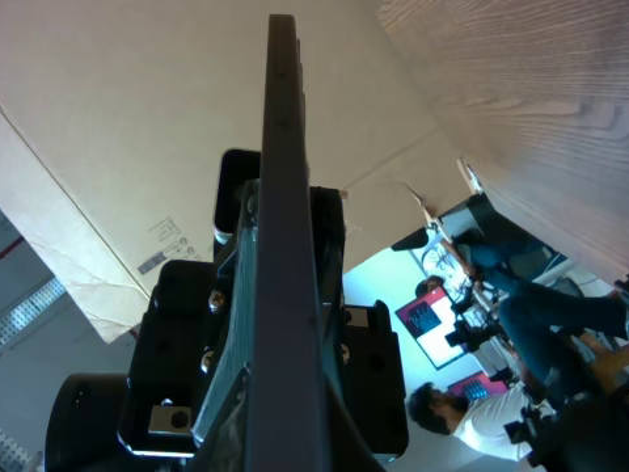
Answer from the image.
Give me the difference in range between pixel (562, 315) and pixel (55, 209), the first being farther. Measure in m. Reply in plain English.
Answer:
The gap is 1.242 m.
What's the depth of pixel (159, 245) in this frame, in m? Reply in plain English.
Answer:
0.918 m, roughly.
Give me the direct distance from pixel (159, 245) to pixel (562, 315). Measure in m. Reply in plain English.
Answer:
About 2.008 m.
